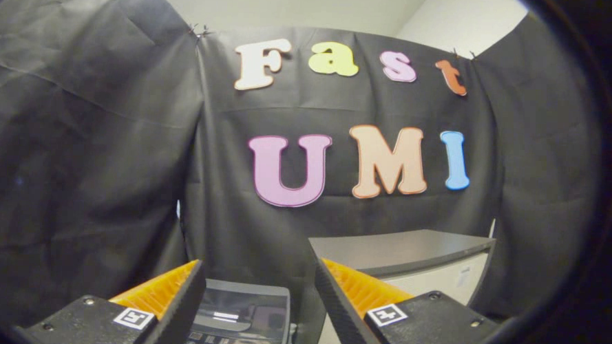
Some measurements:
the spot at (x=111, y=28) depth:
306 millimetres
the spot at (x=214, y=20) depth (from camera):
1094 millimetres
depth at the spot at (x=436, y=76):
903 millimetres
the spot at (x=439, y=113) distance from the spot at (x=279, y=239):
911 millimetres
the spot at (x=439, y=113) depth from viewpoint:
856 millimetres
